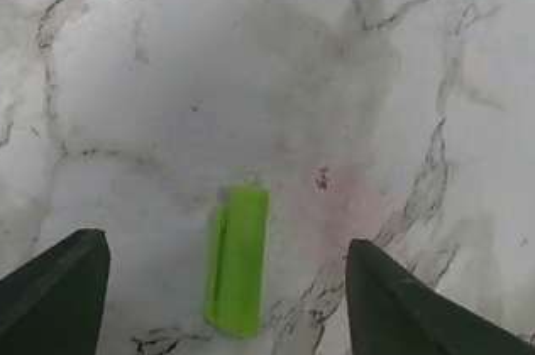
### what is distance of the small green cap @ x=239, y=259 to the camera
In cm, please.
18.5

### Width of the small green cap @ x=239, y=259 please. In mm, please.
16

